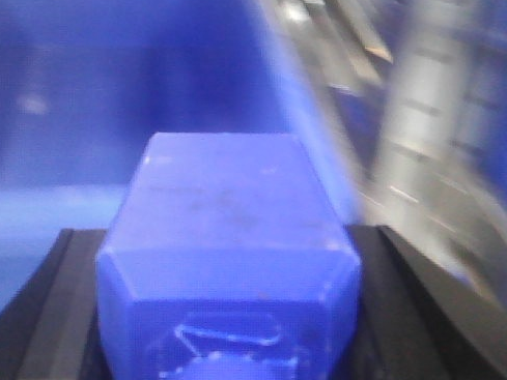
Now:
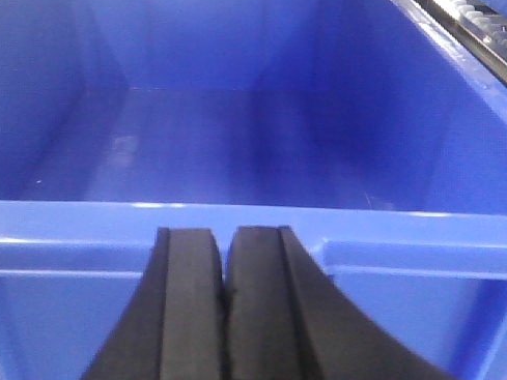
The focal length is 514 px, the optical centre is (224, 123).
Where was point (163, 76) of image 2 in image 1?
[65, 34]
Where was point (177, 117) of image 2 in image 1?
[80, 75]
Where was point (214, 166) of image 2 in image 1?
[113, 121]
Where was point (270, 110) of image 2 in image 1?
[163, 65]
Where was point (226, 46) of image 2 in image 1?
[122, 7]
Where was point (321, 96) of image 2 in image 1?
[208, 51]
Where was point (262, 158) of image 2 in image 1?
[154, 113]
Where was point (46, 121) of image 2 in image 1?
out of view
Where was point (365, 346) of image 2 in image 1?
on the gripper
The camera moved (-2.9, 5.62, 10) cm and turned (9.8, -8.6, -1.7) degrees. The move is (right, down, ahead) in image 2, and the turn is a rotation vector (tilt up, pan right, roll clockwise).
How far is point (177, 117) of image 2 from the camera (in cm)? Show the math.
Same point in image 1: (80, 75)
Lens distortion: small
Without the rotation = (80, 75) rotated by (-9.8, 8.6, 1.7) degrees = (161, 160)
Shift in y = 160 - 117 = 43 px
Pixels from centre = 160 - 123 = 37 px
Depth = (focal length * move down - pixels from centre * move ahead) / shift = (514 * 5.62 - 37 * 10) / 43 = (2888.68 - 370) / 43 = 2518.68 / 43 = 58.6 cm
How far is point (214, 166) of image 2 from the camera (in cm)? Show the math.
Same point in image 1: (113, 121)
Lens distortion: small
Without the rotation = (113, 121) rotated by (-9.8, 8.6, 1.7) degrees = (190, 207)
Shift in y = 207 - 166 = 41 px
Pixels from centre = 207 - 123 = 84 px
Depth = (focal length * move down - pixels from centre * move ahead) / shift = (514 * 5.62 - 84 * 10) / 41 = (2888.68 - 840) / 41 = 2048.68 / 41 = 50.0 cm
